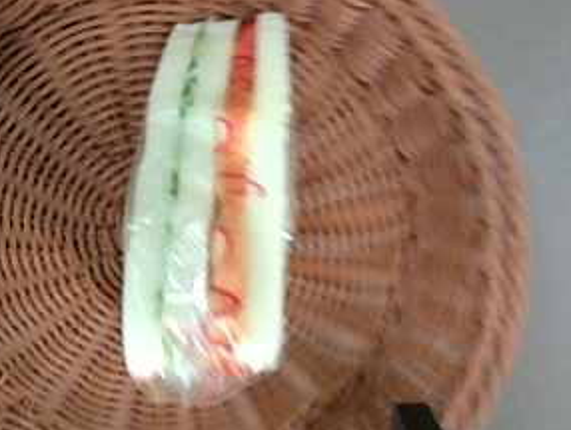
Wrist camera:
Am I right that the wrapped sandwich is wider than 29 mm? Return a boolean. true
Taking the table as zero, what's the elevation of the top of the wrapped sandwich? about 132 mm
